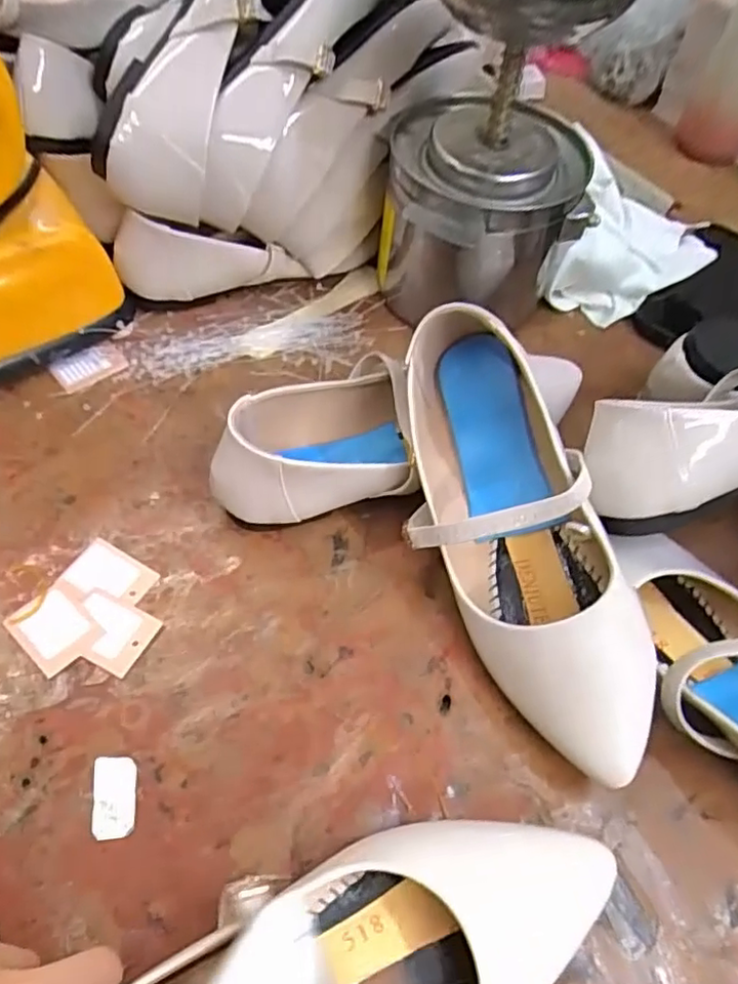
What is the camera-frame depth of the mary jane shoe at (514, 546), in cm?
35.5
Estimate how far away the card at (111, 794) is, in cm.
32.6
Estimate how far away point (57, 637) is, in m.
0.364
